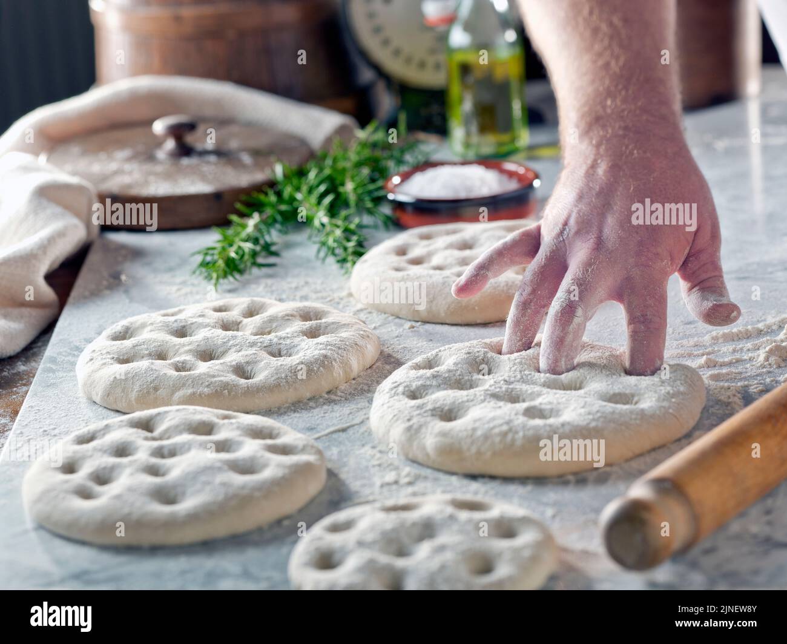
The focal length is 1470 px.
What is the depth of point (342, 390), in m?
0.840
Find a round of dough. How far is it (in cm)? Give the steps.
Position in the image: (531, 410)
Edges: (373, 413), (701, 408)
Span in pixels = sqrt((701 - 373)^2 + (413 - 408)^2) = 328 px
Physical span ≈ 17.5 cm
Distance = focal length * physical span / span in pixels = 1470 * 17.5 / 328 = 78.4 cm
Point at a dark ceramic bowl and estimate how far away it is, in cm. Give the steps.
Position in the image: (465, 206)
Edges: (393, 204), (534, 190)
Span in pixels = sqrt((534 - 393)^2 + (204 - 190)^2) = 142 px
Physical span ≈ 10.1 cm
Distance = focal length * physical span / span in pixels = 1470 * 10.1 / 142 = 104.6 cm
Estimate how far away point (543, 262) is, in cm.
82.3
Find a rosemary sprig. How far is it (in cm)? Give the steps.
Position in the image: (314, 206)
Edges: (196, 272), (421, 147)
Span in pixels = sqrt((421 - 196)^2 + (272 - 147)^2) = 257 px
Physical span ≈ 18.7 cm
Distance = focal length * physical span / span in pixels = 1470 * 18.7 / 257 = 107.0 cm
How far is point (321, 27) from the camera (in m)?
1.223
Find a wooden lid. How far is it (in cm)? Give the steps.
Position in the image: (178, 166)
Edges: (41, 159), (310, 154)
Span in pixels = sqrt((310 - 41)^2 + (159 - 154)^2) = 269 px
Physical span ≈ 20.6 cm
Distance = focal length * physical span / span in pixels = 1470 * 20.6 / 269 = 112.6 cm
